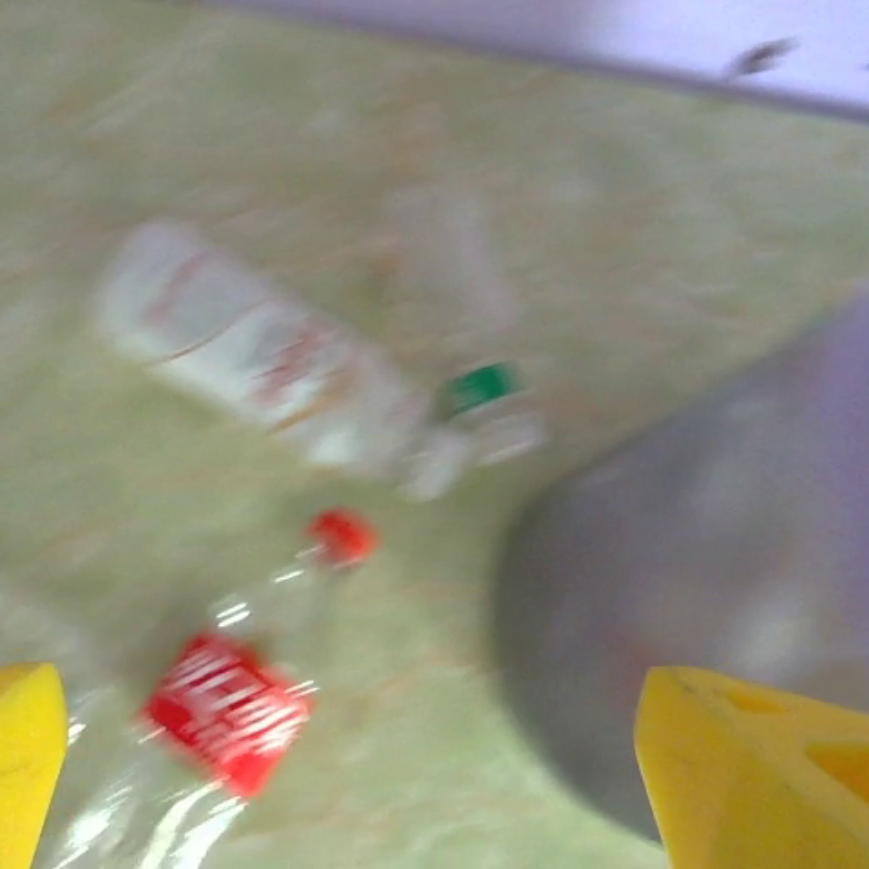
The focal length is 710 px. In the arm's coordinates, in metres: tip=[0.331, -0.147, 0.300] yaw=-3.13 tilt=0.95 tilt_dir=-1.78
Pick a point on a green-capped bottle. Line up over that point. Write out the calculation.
Green-capped bottle: pixel (482, 388)
Where the gripper would land: (194, 707)
Error right in the image ≈ 0.141 m
Error up in the image ≈ 0.166 m
Image right, in the arm's axes = (cos(yaw), sin(yaw)) = (cos(-3.13), sin(-3.13)) = (-1.000, -0.012)
Image up, in the arm's axes = (-sin(yaw), cos(yaw)) = (0.012, -1.000)
Move = error right × image right + error up × image up = 0.141 × (-1.000, -0.012) + 0.166 × (0.012, -1.000) = (-0.139, -0.168) m
Goal = tip + move = (0.331, -0.147) + (-0.139, -0.168) = (0.192, -0.315) m
Length of the move = √((-0.139)² + (-0.168)²) = 0.218 m
Lined up already (within 0.02 m)? 0.218 ≥ 0.02, so no
